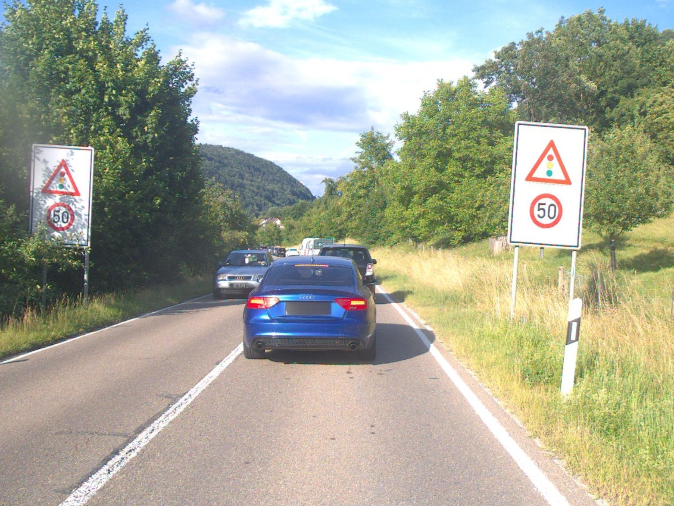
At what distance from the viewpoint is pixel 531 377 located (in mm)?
8044

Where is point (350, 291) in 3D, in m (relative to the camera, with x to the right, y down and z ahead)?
(0.17, 0.47, 8.88)

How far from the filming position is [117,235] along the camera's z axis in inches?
724

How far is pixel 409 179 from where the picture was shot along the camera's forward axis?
157 ft

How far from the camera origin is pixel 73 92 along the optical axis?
65.2 ft

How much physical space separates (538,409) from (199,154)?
17337 millimetres

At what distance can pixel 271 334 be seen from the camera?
345 inches

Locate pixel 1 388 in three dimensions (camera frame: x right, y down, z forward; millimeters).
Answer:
(-3655, 1409, 7777)

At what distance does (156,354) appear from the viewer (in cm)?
984

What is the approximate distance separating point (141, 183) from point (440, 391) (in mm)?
13593

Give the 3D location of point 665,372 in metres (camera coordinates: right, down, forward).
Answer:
(3.45, 1.19, 7.18)

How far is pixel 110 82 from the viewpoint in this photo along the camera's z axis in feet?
65.6

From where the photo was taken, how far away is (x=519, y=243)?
11786 millimetres

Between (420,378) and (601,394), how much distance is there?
2.39 m

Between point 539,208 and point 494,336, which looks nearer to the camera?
point 494,336

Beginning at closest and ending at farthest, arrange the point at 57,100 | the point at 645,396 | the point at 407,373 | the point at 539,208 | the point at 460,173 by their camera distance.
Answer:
the point at 645,396 → the point at 407,373 → the point at 539,208 → the point at 57,100 → the point at 460,173

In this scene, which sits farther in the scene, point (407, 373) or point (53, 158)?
point (53, 158)

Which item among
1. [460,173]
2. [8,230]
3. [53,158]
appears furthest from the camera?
[460,173]

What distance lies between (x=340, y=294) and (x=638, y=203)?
635 inches

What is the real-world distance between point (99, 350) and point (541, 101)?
66.4 meters

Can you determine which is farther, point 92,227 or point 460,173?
point 460,173

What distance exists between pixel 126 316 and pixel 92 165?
3.13 metres

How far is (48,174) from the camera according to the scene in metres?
14.8
